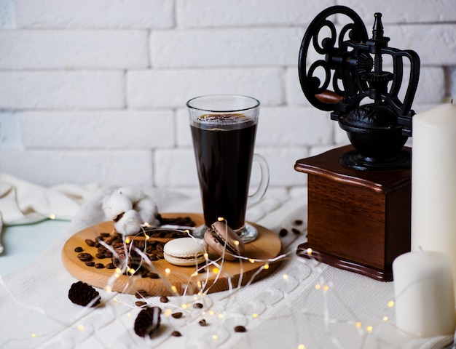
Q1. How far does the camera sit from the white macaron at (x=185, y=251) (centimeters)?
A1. 106.3 cm.

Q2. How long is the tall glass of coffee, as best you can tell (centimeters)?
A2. 15.7 cm.

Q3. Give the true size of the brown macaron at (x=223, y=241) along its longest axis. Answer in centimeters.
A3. 4.2 cm.

